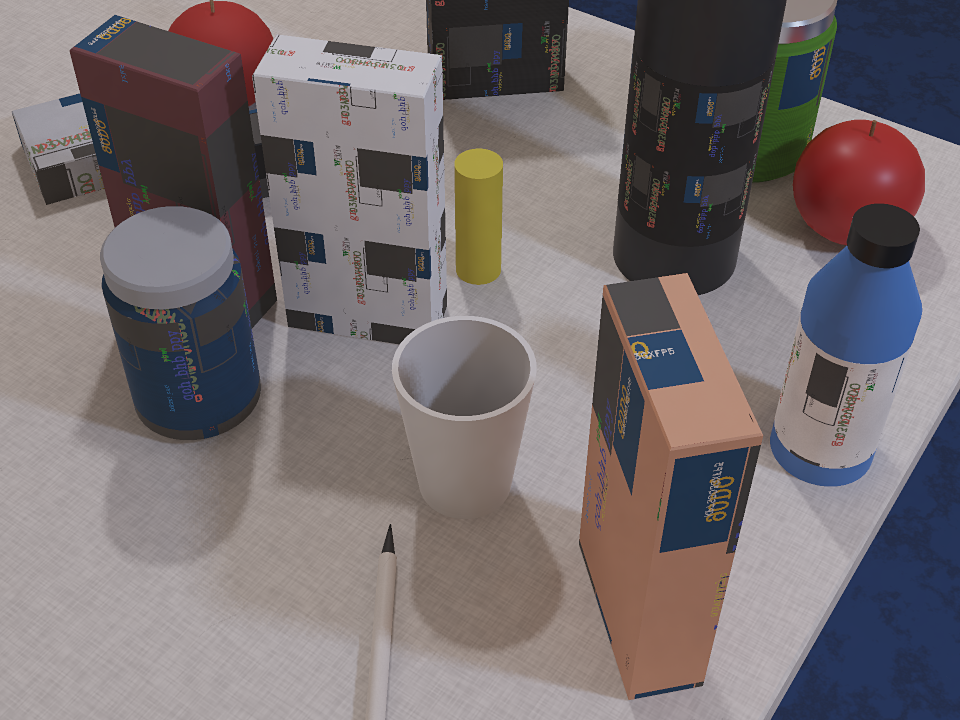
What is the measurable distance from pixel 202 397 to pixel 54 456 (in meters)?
0.092

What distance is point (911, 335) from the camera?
0.629 meters

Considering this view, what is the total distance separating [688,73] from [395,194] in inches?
6.41

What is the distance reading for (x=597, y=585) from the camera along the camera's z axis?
0.642m

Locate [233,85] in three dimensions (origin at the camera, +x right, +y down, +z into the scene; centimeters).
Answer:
(-12.4, -13.8, 67.3)

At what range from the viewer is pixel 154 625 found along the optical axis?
640 mm

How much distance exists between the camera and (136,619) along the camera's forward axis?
2.106 ft

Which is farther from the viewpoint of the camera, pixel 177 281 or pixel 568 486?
pixel 568 486

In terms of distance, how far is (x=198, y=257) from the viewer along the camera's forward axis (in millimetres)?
652

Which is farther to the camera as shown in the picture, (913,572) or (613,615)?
(913,572)

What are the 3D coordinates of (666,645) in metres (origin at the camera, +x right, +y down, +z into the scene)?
(0.081, 0.125, 0.583)

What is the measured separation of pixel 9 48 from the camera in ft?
3.207

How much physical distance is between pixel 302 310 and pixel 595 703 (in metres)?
0.286

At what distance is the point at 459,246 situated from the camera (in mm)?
790

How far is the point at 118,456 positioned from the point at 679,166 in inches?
13.39

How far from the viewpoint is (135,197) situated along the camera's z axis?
0.728 metres

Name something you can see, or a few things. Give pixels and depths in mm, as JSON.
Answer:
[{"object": "cylinder", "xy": [478, 215], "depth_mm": 765}]

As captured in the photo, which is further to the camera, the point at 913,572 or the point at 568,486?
the point at 913,572
